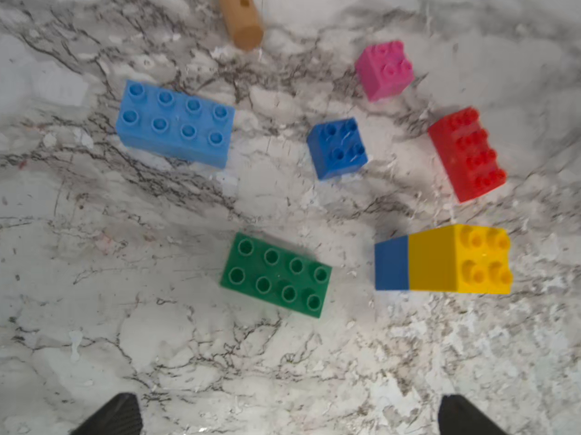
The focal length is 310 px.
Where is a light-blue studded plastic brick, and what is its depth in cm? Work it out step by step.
Location: (169, 123)
Opposite edges: (119, 110), (229, 139)
Apparent size = sqrt((229 - 119)**2 + (139 - 110)**2) = 114 px
Actual size ~ 6.4 cm
Distance = focal length * actual size / apparent size = 310 * 6.4 / 114 = 17.4 cm
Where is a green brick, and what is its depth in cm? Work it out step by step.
Location: (267, 273)
Opposite edges: (228, 258), (325, 291)
Apparent size = sqrt((325 - 228)**2 + (291 - 258)**2) = 102 px
Actual size ~ 6.3 cm
Distance = focal length * actual size / apparent size = 310 * 6.3 / 102 = 19.1 cm
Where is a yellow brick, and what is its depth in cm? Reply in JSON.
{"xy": [458, 257], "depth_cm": 15.3}
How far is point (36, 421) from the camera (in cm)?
16.3
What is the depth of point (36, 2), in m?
0.20
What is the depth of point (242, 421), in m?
0.19
